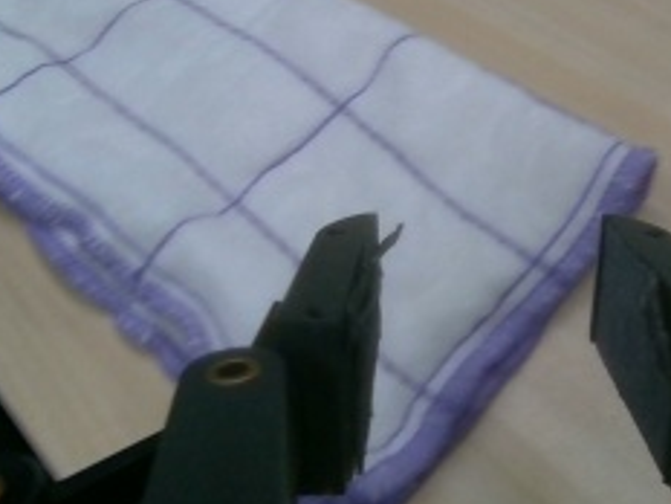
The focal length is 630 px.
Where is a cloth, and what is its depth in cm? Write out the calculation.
Position in the image: (189, 108)
Opposite edges: (77, 289), (358, 4)
Apparent size = sqrt((358 - 77)^2 + (289 - 4)^2) = 400 px
True size ≈ 13.9 cm
Distance from the camera = focal length * true size / apparent size = 630 * 13.9 / 400 = 21.9 cm
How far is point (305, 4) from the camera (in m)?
0.24
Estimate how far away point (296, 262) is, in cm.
18.2
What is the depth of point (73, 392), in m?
0.17
